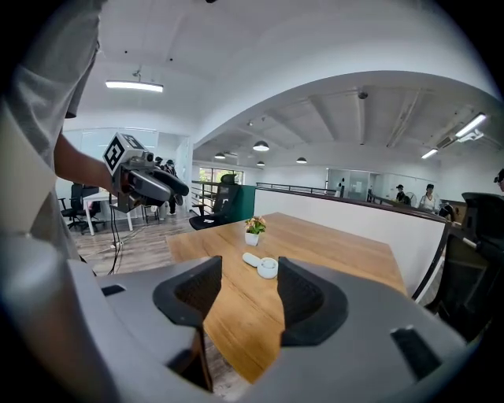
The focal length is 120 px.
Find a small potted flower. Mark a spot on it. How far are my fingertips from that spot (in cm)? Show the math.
Where the fingertips would meet: pixel (244, 255), depth ≈ 10.7 cm
Small potted flower: pixel (256, 224), depth ≈ 54.8 cm
Ahead = object depth - fingertip depth = 54.8 - 10.7 = 44.1 cm
Right of the fingertips ≈ 2.8 cm
Down from the fingertips ≈ 6.3 cm
Distance = √(ahead² + right² + down²) = √(44.1² + 2.8² + 6.3²) = 44.6 cm
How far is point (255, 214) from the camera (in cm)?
148.0
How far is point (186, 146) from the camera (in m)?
3.15
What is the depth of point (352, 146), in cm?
433.9
